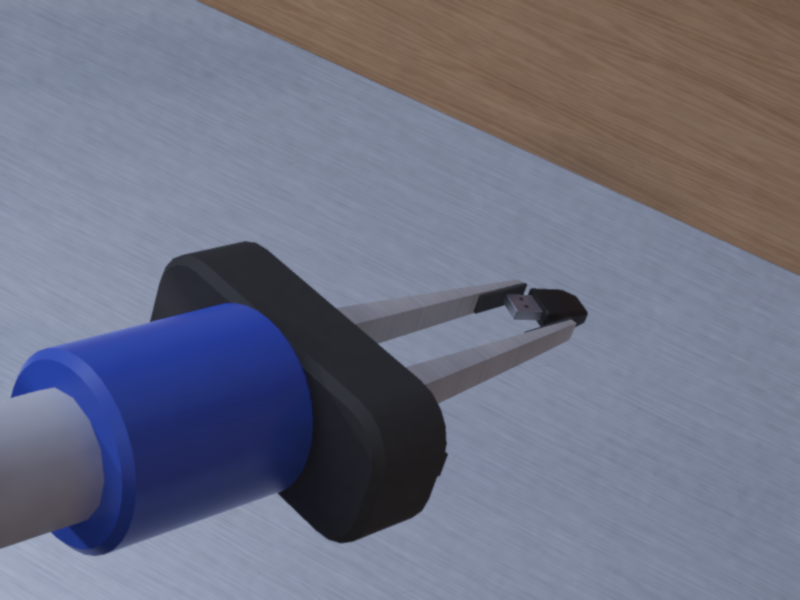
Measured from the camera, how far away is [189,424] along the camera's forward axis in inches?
20.62

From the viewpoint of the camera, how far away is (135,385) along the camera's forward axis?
1.697 feet

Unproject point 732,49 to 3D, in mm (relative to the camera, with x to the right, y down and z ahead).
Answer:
(361, -272, 1848)

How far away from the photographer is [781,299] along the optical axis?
0.967 metres

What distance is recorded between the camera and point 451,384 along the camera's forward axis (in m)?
0.623

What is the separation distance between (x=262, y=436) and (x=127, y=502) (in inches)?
2.07

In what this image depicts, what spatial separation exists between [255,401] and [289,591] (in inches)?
13.88

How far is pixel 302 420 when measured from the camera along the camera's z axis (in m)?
0.556

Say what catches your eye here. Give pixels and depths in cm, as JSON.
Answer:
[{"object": "USB stick", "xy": [546, 306], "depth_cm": 68.4}]

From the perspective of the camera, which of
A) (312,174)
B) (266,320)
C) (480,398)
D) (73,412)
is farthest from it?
(312,174)

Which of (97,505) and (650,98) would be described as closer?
(97,505)

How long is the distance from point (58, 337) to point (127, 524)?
0.452 m

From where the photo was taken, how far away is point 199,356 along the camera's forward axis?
0.538 meters

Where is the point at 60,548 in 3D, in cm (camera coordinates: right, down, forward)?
(-17.7, 13.0, 88.7)

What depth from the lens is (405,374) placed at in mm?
570

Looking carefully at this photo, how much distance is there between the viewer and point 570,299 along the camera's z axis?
2.280 ft

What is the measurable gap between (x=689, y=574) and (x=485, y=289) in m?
0.273

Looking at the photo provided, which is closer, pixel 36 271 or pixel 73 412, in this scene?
pixel 73 412
